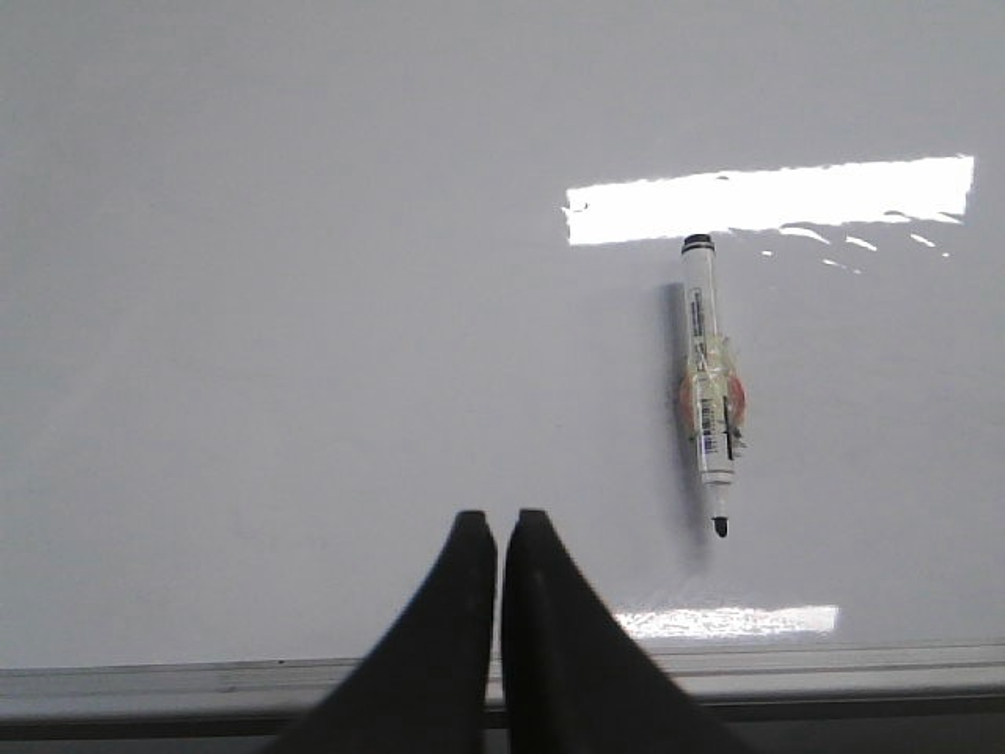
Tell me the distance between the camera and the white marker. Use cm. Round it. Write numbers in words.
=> Thirty-four centimetres.
